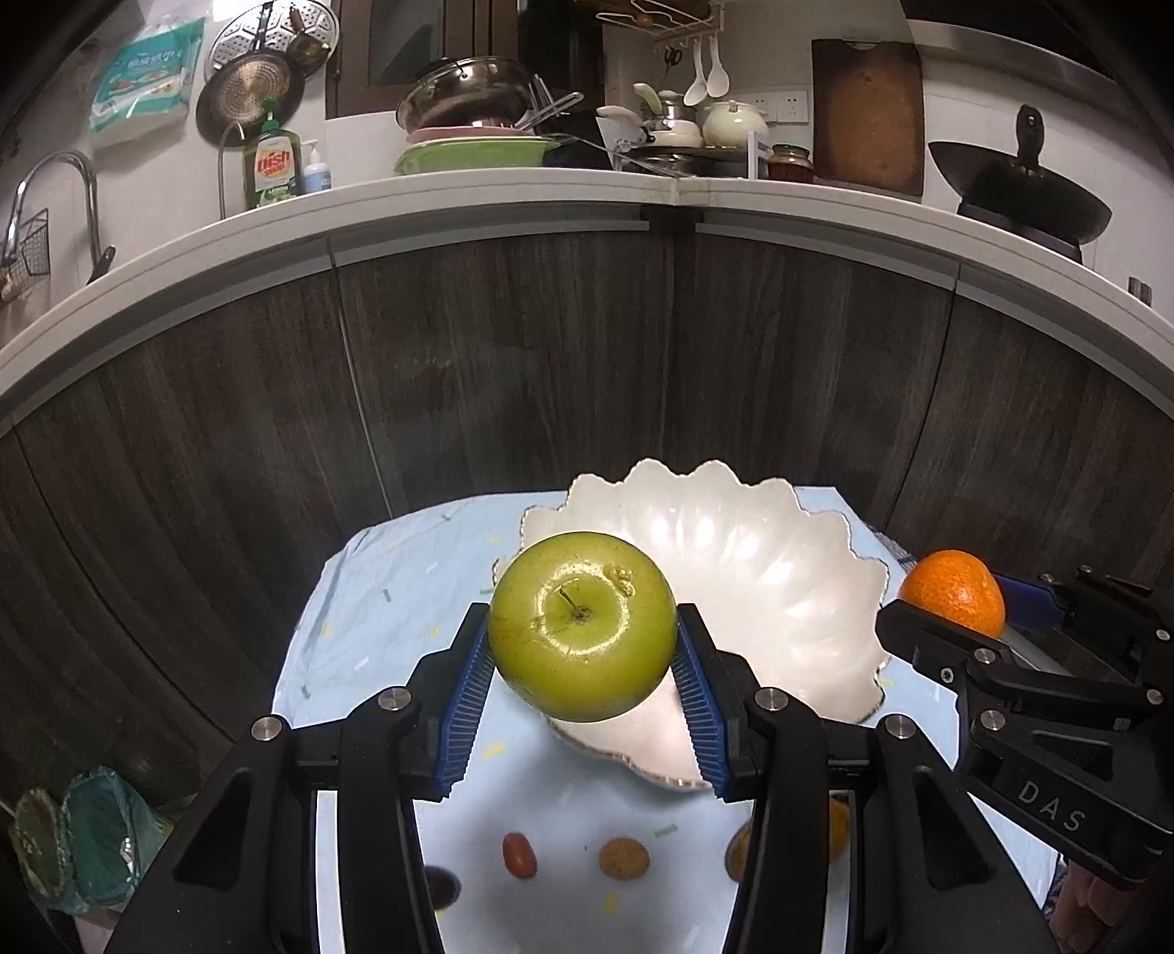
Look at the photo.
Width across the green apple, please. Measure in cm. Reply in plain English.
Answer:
4.3cm wide.
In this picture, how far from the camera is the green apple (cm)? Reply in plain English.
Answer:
Around 9.6cm.
